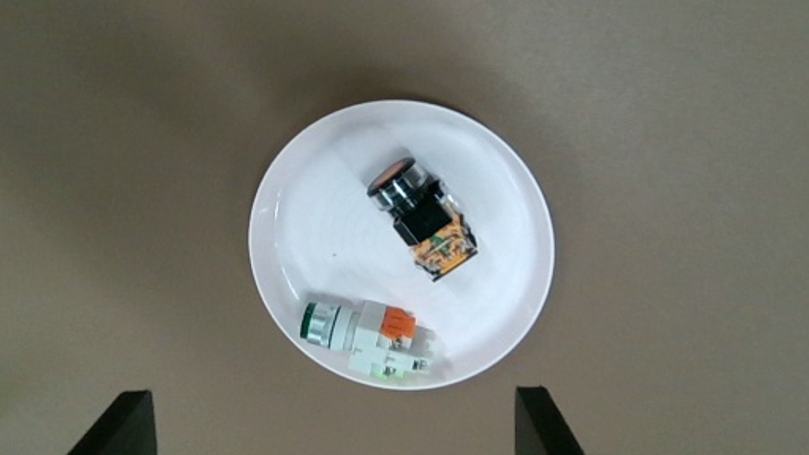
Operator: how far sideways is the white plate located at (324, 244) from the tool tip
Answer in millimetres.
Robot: left 19 millimetres
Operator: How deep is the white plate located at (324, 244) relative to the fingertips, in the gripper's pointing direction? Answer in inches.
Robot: approx. 8.9 inches
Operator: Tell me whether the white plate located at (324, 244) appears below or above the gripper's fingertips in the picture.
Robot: above
